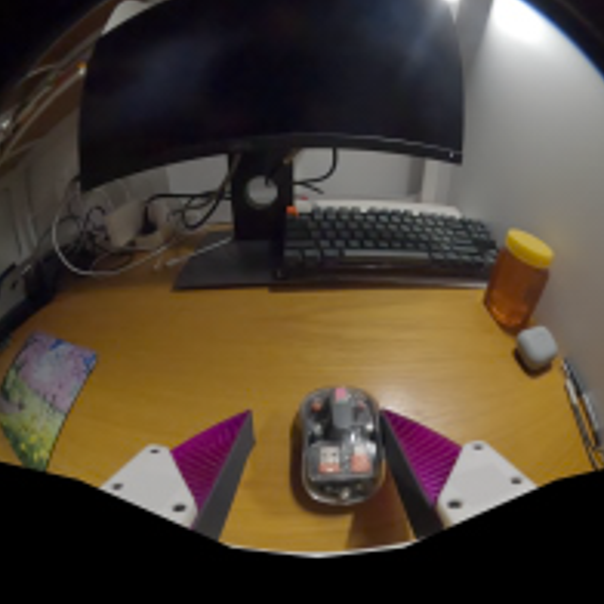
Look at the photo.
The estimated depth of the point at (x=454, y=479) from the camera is 71 millimetres.
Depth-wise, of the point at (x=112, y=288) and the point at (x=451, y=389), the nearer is the point at (x=451, y=389).
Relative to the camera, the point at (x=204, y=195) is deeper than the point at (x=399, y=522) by 295 millimetres.
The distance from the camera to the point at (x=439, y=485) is 71 millimetres.
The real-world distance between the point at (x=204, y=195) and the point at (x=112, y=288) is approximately 232 millimetres.
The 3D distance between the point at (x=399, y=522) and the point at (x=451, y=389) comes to 138 millimetres.
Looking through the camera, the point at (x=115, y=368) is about 250 millimetres away.
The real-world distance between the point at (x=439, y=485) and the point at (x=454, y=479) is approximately 7 millimetres.
